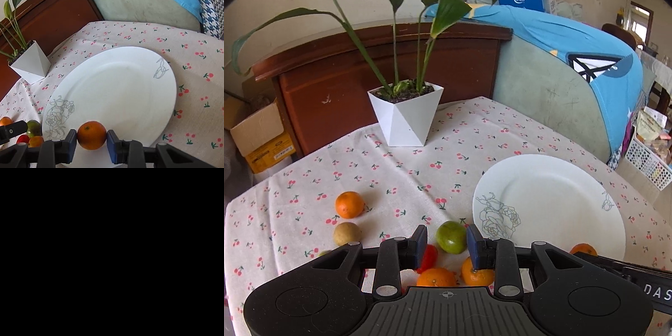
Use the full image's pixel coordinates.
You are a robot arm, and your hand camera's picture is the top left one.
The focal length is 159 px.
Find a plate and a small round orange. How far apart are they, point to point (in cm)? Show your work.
Plate: at (114, 102), depth ≈ 21.2 cm
Small round orange: at (92, 135), depth ≈ 13.4 cm
Difference across the image ≈ 4.0 cm
Depth difference = 21.2 - 13.4 = 7.8 cm
Distance = sqrt(difference across the image^2 + depth difference^2) = sqrt(4.0^2 + 7.8^2) = 8.8 cm
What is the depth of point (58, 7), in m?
0.40
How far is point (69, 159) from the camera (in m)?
0.10
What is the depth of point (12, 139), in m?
0.29
